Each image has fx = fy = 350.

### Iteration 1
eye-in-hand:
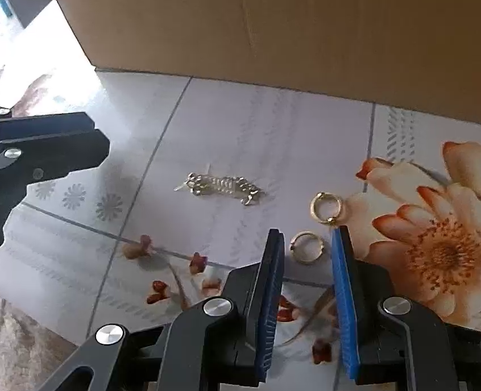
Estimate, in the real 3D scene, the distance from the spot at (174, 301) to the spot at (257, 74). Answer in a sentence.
Measured point to point, the spot at (174, 301) and the spot at (257, 74) are 4.3 in apart.

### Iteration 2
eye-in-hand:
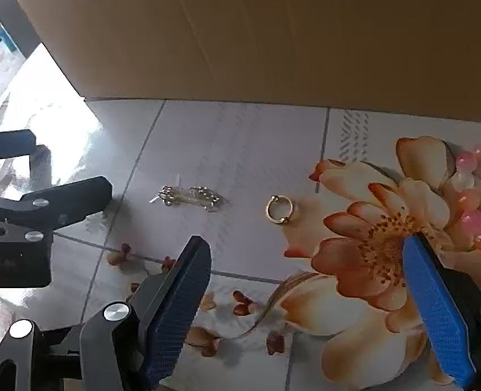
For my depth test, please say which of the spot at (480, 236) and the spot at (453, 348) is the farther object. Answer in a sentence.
When the spot at (480, 236) and the spot at (453, 348) are compared by camera distance, the farther is the spot at (480, 236).
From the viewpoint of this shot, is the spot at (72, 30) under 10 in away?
Yep
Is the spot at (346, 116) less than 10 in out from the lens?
Yep
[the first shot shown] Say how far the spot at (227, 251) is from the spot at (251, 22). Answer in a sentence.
The estimated distance from the spot at (251, 22) to the spot at (227, 251) is 3.7 in.
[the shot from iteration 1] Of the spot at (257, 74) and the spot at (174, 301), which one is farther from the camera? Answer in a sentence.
Between the spot at (174, 301) and the spot at (257, 74), the one lying at greater depth is the spot at (257, 74).
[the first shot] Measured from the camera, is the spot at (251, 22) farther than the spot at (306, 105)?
Nope
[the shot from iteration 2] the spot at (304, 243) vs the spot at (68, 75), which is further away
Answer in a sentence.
Comparing how far the spot at (304, 243) and the spot at (68, 75) are from the camera, the farther is the spot at (68, 75).
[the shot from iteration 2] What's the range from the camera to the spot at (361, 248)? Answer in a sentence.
The spot at (361, 248) sits 5.1 in from the camera.
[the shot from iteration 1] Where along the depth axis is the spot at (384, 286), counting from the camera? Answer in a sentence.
The depth of the spot at (384, 286) is 3.5 in.
